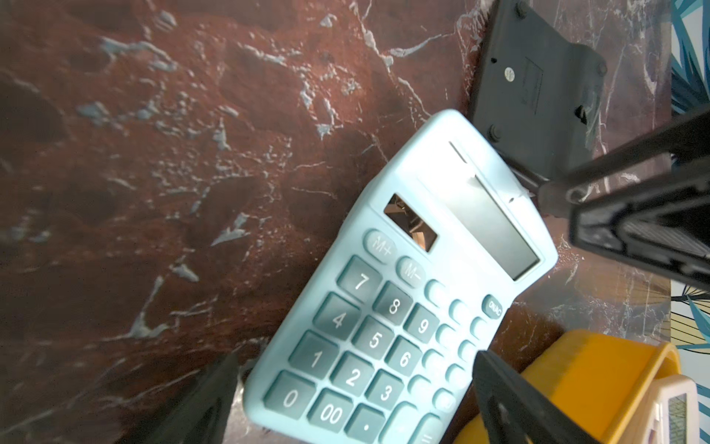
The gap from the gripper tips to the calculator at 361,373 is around 2 centimetres.
